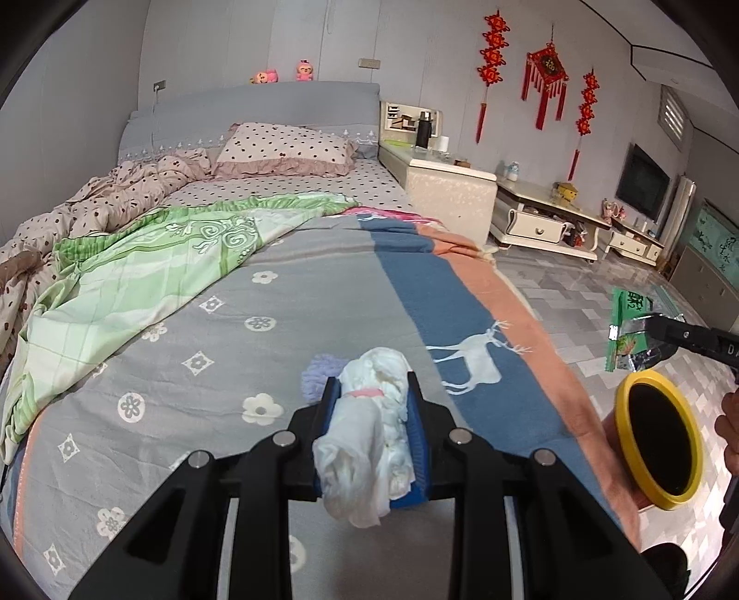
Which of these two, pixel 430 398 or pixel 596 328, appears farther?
pixel 596 328

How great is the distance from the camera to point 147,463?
0.21m

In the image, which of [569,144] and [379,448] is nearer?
[379,448]

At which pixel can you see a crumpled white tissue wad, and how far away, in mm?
(365, 442), 86 mm

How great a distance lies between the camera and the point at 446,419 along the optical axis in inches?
3.50

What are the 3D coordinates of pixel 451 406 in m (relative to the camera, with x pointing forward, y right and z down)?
(0.311, 0.097, 0.107)

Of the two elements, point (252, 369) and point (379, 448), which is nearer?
point (379, 448)

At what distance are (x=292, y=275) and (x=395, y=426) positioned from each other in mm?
440

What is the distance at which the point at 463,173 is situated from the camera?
111.5cm

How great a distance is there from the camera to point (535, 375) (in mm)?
342

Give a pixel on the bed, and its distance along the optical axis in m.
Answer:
(230, 322), 0.394 m

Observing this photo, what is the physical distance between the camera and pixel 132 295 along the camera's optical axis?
0.40 m

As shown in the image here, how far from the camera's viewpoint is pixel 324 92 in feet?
4.80

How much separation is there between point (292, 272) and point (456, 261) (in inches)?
12.83

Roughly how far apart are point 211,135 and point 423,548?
6.904ft

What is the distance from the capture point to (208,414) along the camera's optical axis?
27.6 cm

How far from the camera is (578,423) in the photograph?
28.1cm

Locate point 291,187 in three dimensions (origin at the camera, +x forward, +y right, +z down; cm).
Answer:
(115.7, -34.9, -57.7)

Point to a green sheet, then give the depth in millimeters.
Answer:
[138,262], 465 millimeters

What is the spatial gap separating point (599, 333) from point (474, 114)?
6.308 feet
